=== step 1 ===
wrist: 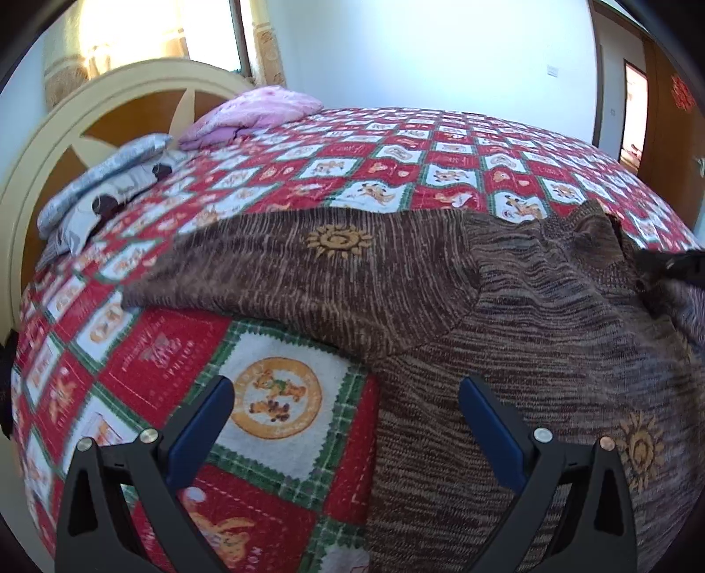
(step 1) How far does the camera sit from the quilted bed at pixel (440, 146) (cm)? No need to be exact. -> 45 centimeters.
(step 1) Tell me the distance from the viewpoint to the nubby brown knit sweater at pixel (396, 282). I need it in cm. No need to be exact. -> 18 centimeters.
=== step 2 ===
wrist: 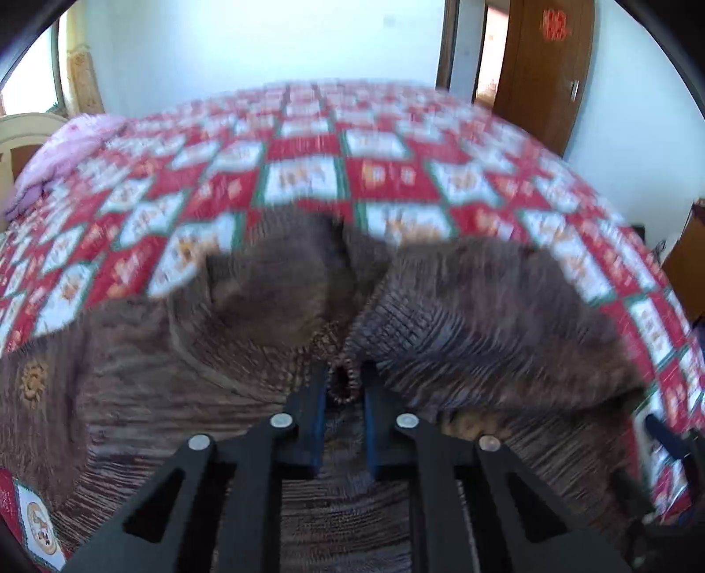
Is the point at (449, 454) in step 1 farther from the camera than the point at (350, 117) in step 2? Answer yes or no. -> No.
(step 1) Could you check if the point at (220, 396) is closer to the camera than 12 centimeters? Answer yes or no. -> Yes.
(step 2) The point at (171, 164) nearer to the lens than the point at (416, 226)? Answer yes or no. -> No.
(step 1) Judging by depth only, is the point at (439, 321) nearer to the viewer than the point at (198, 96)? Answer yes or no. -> Yes.
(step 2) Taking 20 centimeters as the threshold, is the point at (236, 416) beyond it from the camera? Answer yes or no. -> No.
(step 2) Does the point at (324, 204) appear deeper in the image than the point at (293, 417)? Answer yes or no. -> Yes.
